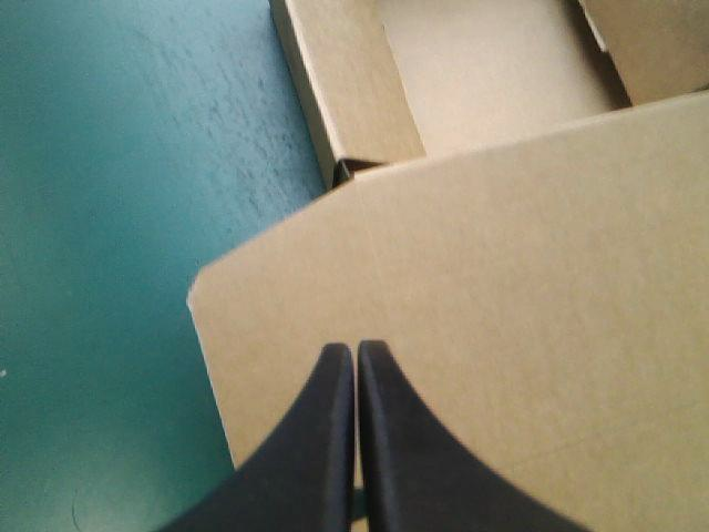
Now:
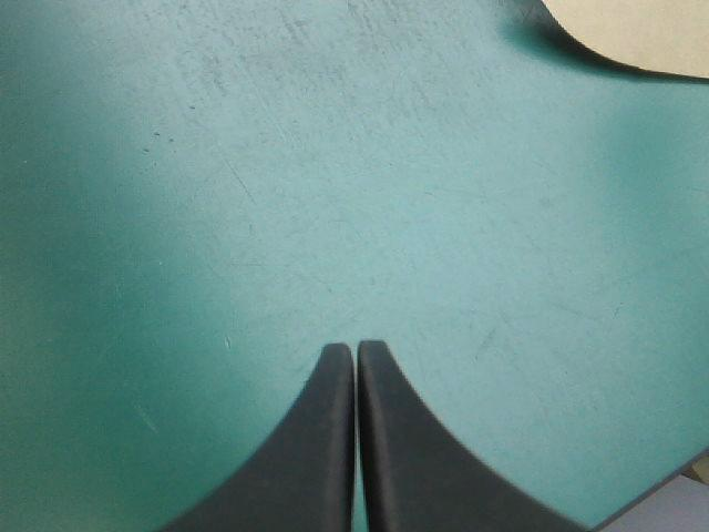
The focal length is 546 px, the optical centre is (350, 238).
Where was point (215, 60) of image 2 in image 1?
[249, 172]
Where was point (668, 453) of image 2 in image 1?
out of view
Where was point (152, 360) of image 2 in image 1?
hidden
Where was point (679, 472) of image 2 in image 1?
out of view
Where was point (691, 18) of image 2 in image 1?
out of view
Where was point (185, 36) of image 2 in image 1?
[217, 142]
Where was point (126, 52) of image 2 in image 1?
[160, 164]
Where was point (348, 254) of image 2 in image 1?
hidden
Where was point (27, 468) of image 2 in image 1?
out of view
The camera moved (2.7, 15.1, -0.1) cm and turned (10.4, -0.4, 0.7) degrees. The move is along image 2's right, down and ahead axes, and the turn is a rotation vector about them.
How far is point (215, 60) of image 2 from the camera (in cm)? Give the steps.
Match in image 1: (249, 172)
Lens distortion: small
Corrected for the turn = (249, 172) rotated by (-10.4, 0.4, -0.7) degrees = (253, 273)
Disparity in y = 273 − 60 = 213 px
Pixels from centre = 273 − 238 = 35 px
Depth = (focal length × move down − pixels from centre × move ahead) ÷ disparity = (546 × 15.1 − 35 × (-0.1)) ÷ 213 = (8244.6 − (-3.5)) ÷ 213 = 8248.1 ÷ 213 = 38.7 cm
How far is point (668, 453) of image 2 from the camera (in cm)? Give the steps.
Match in image 1: out of view, so can't triangulate
Depth ≈ 28.6 cm
